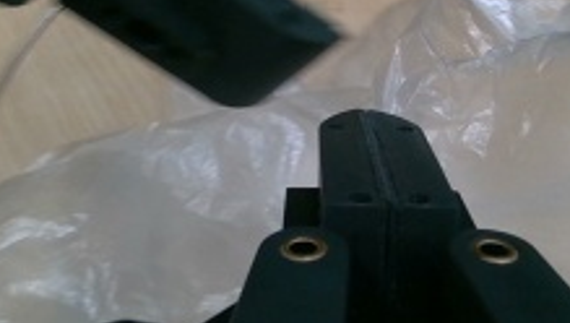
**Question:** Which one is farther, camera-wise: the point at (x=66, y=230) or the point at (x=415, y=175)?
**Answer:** The point at (x=66, y=230).

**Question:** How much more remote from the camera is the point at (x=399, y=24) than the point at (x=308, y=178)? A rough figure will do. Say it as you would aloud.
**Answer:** Five centimetres.

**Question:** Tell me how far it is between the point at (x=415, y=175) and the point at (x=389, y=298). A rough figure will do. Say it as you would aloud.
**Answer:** Two centimetres.

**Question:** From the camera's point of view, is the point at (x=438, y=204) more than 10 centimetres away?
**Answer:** Nope.

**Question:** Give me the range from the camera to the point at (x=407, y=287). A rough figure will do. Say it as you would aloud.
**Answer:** Eight centimetres.

